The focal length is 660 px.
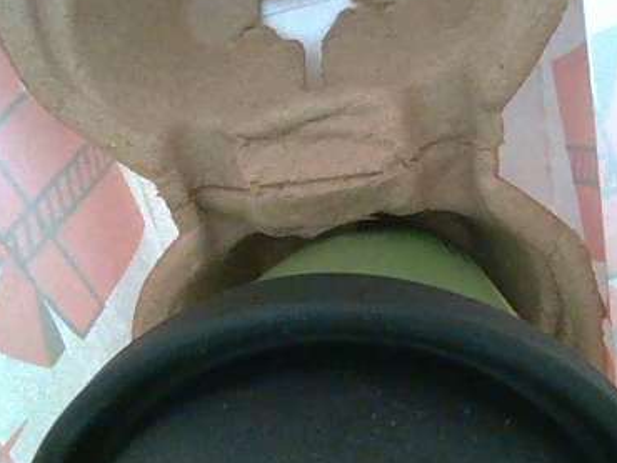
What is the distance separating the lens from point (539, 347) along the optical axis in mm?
76

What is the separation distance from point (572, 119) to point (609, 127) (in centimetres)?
1.1

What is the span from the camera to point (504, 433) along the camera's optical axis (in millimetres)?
72

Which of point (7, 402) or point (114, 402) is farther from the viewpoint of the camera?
point (7, 402)

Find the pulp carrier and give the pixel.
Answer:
(324, 77)

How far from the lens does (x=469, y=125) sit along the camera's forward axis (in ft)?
0.47

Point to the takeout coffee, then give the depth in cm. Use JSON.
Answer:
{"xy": [357, 443], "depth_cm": 6.7}

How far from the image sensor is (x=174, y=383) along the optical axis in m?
0.08

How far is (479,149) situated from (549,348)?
0.08 m

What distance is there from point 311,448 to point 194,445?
0.044ft

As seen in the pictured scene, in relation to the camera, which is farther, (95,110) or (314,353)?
(95,110)

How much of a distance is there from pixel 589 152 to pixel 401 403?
14.8cm

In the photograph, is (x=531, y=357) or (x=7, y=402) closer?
(x=531, y=357)

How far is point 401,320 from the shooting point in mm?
76

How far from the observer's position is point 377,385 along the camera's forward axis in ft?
0.24

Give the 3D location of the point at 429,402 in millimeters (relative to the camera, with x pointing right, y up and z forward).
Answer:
(14, -20, 73)

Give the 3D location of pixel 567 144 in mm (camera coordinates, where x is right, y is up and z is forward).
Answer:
(77, 26, 193)

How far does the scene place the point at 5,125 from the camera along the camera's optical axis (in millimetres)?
208

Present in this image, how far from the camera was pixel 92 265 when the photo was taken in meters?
0.22
